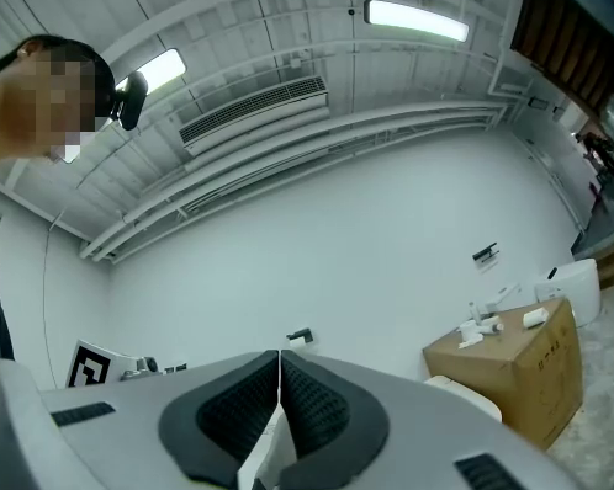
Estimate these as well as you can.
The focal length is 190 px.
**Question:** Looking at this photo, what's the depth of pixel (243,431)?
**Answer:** Approx. 0.06 m.

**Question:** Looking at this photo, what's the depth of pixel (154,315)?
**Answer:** Approx. 1.40 m.

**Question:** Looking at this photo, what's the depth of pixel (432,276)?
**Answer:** Approx. 1.37 m.

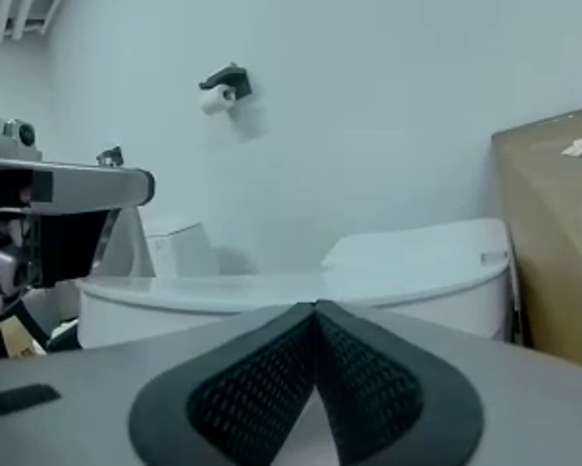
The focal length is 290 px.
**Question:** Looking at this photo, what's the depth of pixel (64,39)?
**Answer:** Approx. 1.69 m.

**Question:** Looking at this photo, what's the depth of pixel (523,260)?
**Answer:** Approx. 0.35 m.

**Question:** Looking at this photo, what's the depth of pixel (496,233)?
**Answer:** Approx. 0.49 m.

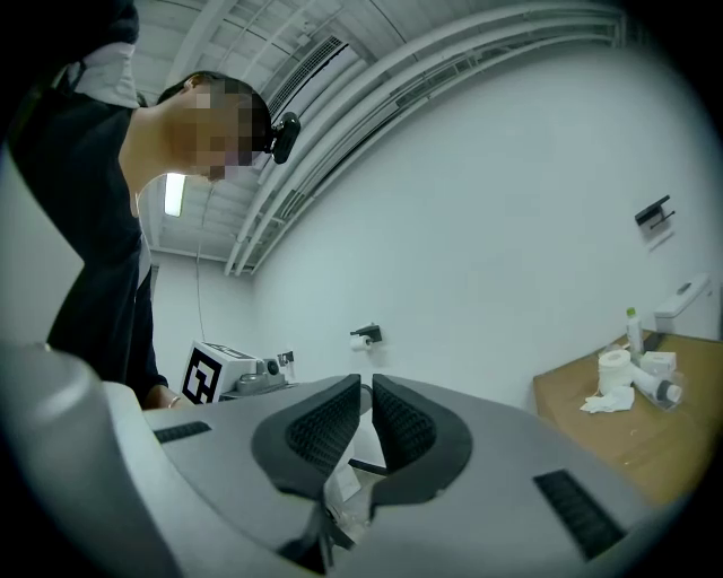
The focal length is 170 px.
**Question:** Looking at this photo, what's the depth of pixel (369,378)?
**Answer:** Approx. 1.04 m.

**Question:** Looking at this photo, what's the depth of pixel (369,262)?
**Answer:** Approx. 1.12 m.

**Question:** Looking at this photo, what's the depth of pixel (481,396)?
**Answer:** Approx. 0.63 m.

